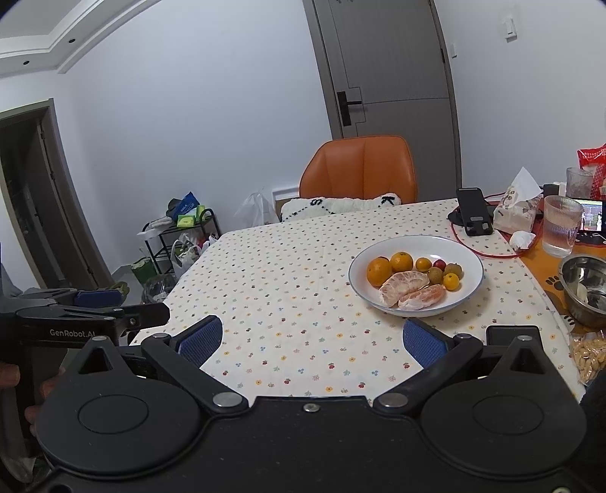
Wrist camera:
Prompt: Give me the range from the camera to the spot at [262, 194]. Give it in meters. Digits only.
Response: 2.05

Prompt: I'd like to know which is nearer the camera: the spot at [264, 322] or the spot at [330, 48].
Response: spot at [264, 322]

Prompt: camera to the spot at [268, 57] distance pls
Give it in meters. Digits only.
Response: 1.59

Prompt: Depth-wise, the spot at [231, 347] or the spot at [401, 104]: which comes first?
Response: spot at [231, 347]

Prompt: I want to know how far the spot at [500, 302] is from the camera. Give it in meters. Digits only.
Response: 0.34

